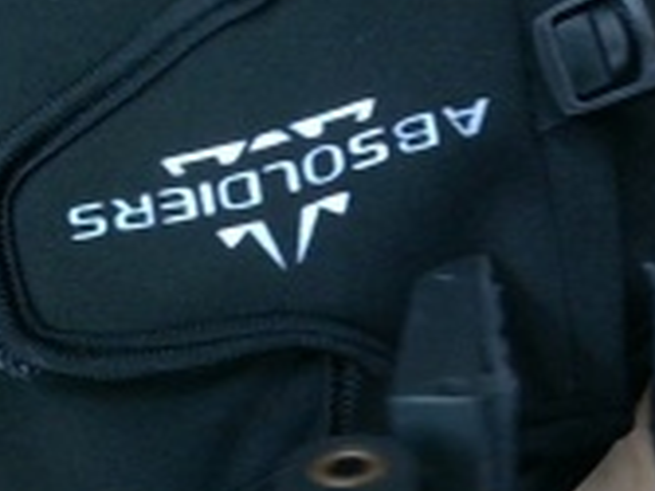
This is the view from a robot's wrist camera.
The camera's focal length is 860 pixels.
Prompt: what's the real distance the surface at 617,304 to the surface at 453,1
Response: 1.5 inches.

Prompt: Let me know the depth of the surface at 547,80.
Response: 3.5 inches.

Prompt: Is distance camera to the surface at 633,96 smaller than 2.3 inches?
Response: No.

